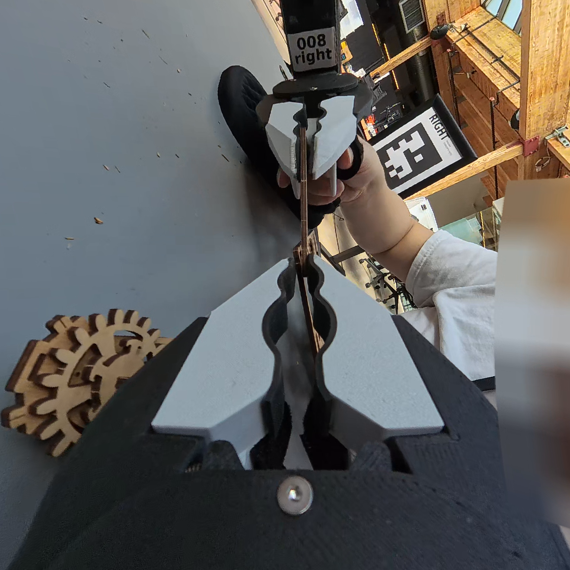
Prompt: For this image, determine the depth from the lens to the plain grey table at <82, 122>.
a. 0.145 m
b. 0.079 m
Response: a

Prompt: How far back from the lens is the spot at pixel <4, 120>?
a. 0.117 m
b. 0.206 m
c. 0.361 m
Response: a

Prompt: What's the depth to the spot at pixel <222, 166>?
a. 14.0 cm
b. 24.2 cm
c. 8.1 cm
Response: b

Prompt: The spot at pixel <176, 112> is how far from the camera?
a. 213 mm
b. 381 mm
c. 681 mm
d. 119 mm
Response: a

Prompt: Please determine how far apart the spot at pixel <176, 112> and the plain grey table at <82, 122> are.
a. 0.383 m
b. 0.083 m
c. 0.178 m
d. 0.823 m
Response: b

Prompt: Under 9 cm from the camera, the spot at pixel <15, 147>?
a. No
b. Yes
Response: a

